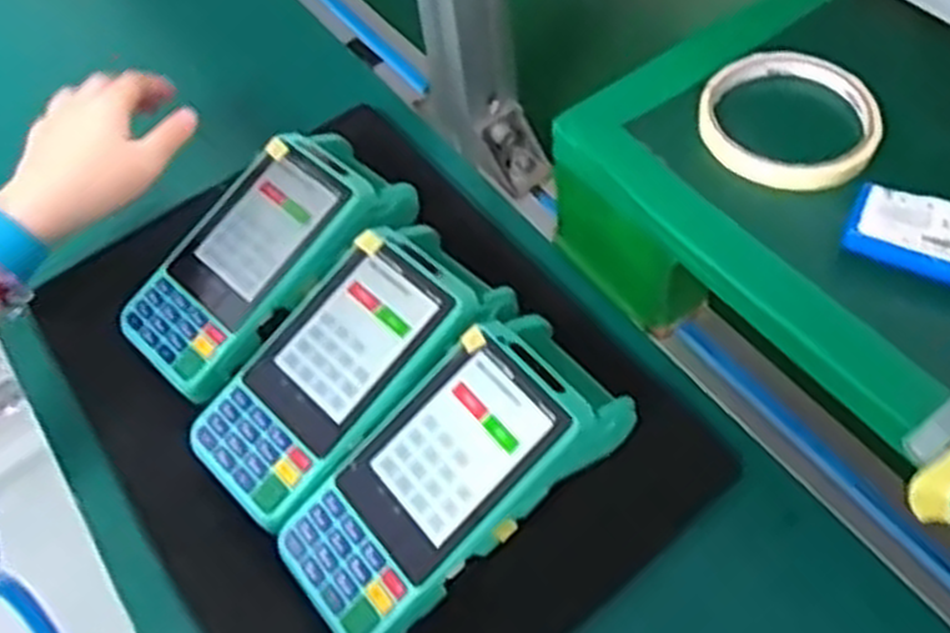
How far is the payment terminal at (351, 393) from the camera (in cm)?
47.4
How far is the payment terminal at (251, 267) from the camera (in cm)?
52.0
